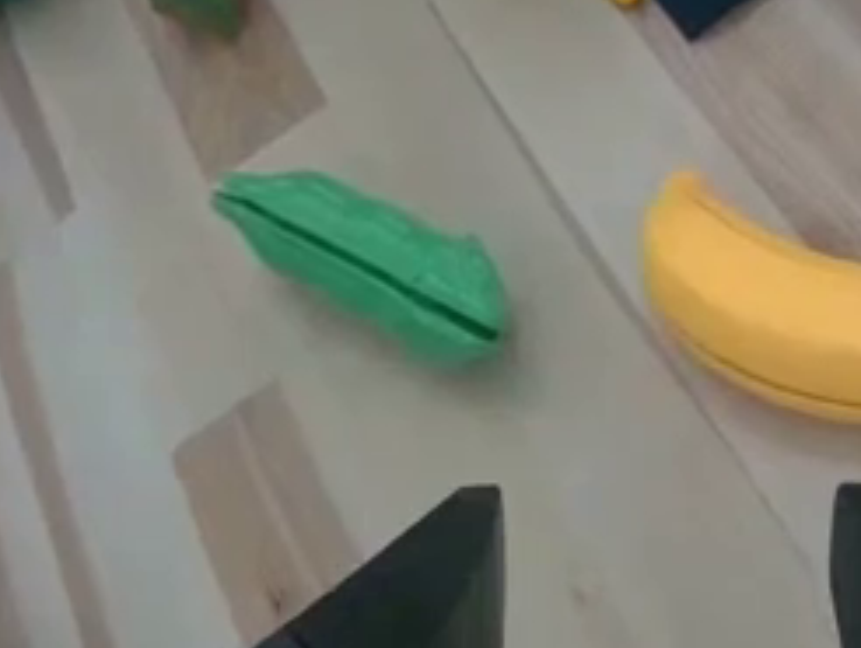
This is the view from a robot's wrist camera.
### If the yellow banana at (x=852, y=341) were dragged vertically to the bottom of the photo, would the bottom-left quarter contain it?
no

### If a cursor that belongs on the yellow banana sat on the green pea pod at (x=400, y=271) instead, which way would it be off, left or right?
left

